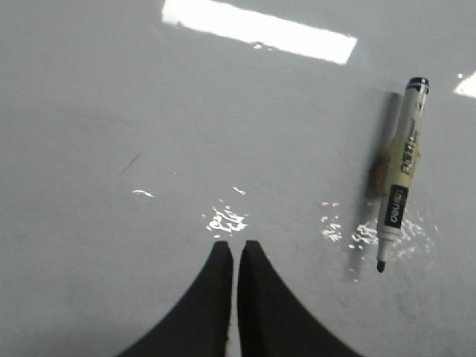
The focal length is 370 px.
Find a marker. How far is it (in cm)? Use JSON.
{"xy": [402, 163], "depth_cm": 24.1}
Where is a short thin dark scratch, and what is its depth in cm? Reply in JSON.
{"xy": [137, 155], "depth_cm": 22.3}
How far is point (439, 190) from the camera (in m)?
0.29
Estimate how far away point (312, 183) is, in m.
0.26
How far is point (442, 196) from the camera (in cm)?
29.0
